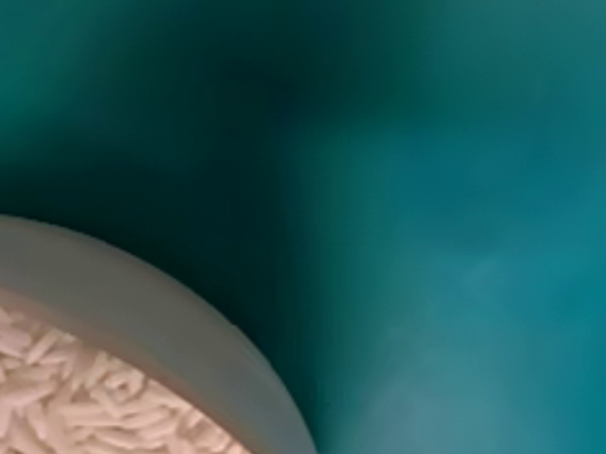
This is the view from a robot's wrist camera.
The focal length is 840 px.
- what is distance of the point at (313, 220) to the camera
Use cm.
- ~12.5 cm.
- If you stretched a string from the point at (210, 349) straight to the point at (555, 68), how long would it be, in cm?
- ~6.1 cm.
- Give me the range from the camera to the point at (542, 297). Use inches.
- ~5.0 in.
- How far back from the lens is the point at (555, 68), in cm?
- ~11.6 cm.
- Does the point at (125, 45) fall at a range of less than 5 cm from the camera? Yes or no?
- No.
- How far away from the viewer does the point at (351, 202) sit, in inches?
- ~4.9 in.
